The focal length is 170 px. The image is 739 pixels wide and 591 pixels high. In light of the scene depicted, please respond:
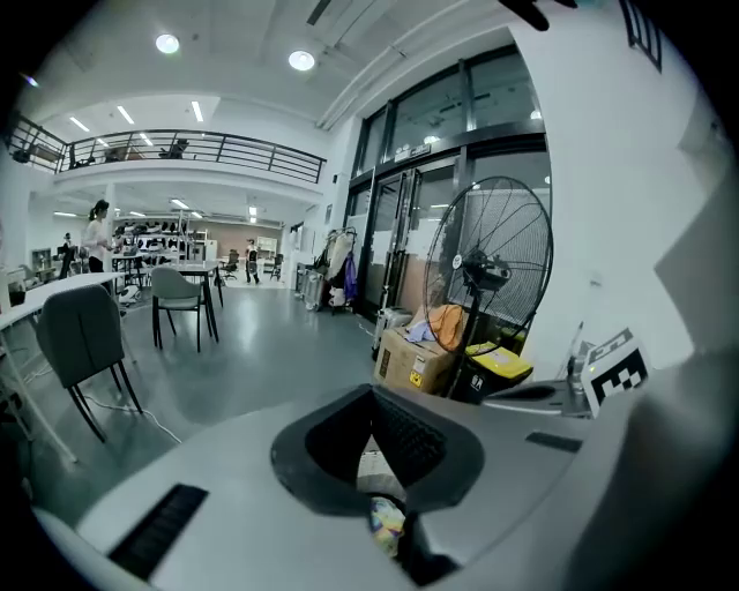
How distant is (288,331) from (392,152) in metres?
3.622

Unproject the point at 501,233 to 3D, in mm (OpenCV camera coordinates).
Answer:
(1320, -622, 1419)

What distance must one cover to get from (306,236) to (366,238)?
256.0 centimetres

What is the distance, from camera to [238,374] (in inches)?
46.38

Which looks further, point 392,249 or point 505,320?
point 392,249

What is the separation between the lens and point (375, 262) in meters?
2.959

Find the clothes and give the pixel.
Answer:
(385,521)

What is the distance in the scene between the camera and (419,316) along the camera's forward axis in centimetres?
158.8

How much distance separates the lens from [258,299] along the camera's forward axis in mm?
3308

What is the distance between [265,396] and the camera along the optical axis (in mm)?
1052

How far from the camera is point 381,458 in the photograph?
0.468m

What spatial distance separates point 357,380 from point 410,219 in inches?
84.68

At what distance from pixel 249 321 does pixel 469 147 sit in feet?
11.898

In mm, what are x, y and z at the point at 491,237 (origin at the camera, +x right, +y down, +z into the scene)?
(1252, -604, 1503)

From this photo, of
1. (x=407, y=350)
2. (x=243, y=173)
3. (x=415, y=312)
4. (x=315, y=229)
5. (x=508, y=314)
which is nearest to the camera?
(x=407, y=350)

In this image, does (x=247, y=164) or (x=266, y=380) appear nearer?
(x=266, y=380)

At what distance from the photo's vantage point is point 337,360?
1.710 meters

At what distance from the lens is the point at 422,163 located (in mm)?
2111
